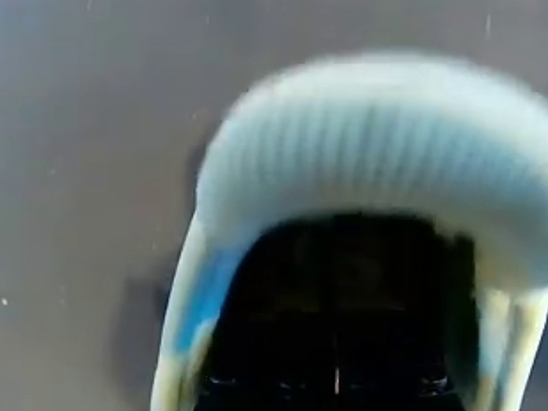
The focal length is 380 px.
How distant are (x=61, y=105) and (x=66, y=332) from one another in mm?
109

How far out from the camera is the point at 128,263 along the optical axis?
6.03 inches

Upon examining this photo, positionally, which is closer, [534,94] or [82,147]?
[534,94]

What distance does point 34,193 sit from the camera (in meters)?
0.160

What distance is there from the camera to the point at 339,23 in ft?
0.460

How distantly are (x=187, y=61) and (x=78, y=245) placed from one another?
97mm

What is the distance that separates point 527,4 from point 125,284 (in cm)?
22.6

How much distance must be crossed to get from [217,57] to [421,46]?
0.086 metres

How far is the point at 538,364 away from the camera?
132 millimetres

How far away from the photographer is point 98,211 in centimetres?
15.5

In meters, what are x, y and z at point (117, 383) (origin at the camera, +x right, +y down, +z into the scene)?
(-0.077, 0.089, 0.156)

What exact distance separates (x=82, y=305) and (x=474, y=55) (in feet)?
0.686

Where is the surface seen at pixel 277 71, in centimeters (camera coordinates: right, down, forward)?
(0.1, -5.3, 14.4)

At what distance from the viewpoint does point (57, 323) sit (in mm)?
160

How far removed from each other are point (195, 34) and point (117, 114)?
0.161 feet

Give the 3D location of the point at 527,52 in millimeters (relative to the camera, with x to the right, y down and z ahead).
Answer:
(113, -65, 129)

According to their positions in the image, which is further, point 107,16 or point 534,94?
point 107,16

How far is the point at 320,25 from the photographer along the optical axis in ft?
0.464

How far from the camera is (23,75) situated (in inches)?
6.33

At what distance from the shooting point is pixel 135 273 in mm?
153
